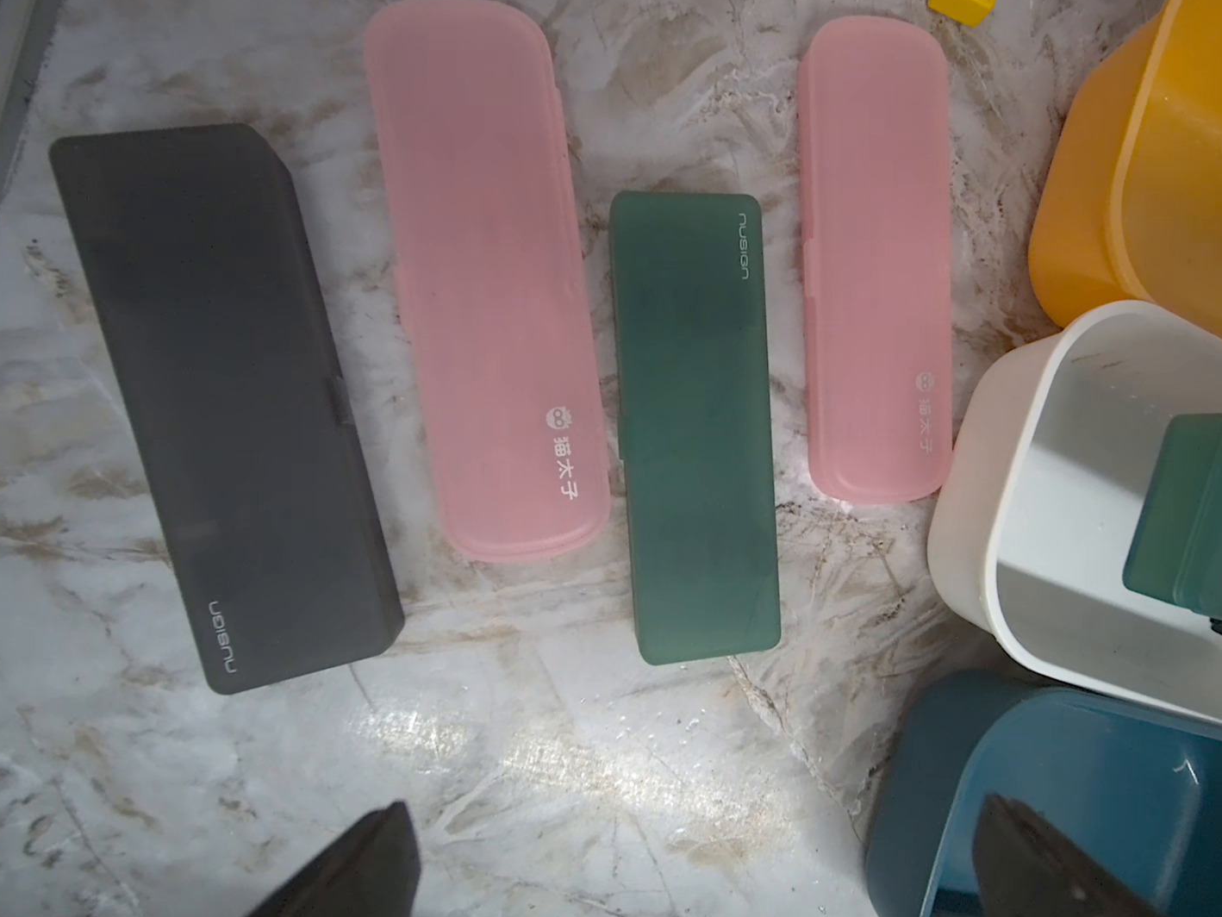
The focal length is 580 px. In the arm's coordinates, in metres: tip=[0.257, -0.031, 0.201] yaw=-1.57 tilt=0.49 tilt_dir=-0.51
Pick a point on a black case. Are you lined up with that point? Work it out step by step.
Black case: at (221, 397)
Spot straight below the gripper: (594, 598)
Gap right in the picture ≈ -0.139 m
Gap up in the picture ≈ 0.083 m
Picture right, in the arm's axes = (cos(yaw), sin(yaw)) = (cos(-1.57), sin(-1.57)) = (0.001, -1.000)
Picture up, in the arm's axes = (-sin(yaw), cos(yaw)) = (1.000, 0.001)
Move = gap right × picture right + gap up × picture up = -0.139 × (0.001, -1.000) + 0.083 × (1.000, 0.001) = (0.083, 0.139) m
New position = tip + move = (0.257, -0.031) + (0.083, 0.139) = (0.340, 0.108) m
Distance to move = √(0.083² + 0.139²) = 0.162 m
Lined up (within 0.02 m)? 0.162 ≥ 0.02, so no
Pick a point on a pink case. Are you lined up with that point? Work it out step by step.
Pink case: at (489, 315)
Spot straight below the gripper: (594, 598)
Gap right in the picture ≈ -0.045 m
Gap up in the picture ≈ 0.119 m
Picture right, in the arm's axes = (cos(yaw), sin(yaw)) = (cos(-1.57), sin(-1.57)) = (0.001, -1.000)
Picture up, in the arm's axes = (-sin(yaw), cos(yaw)) = (1.000, 0.001)
Move = gap right × picture right + gap up × picture up = -0.045 × (0.001, -1.000) + 0.119 × (1.000, 0.001) = (0.119, 0.045) m
New position = tip + move = (0.257, -0.031) + (0.119, 0.045) = (0.376, 0.014) m
Distance to move = √(0.119² + 0.045²) = 0.127 m
Lined up (within 0.02 m)? 0.127 ≥ 0.02, so no
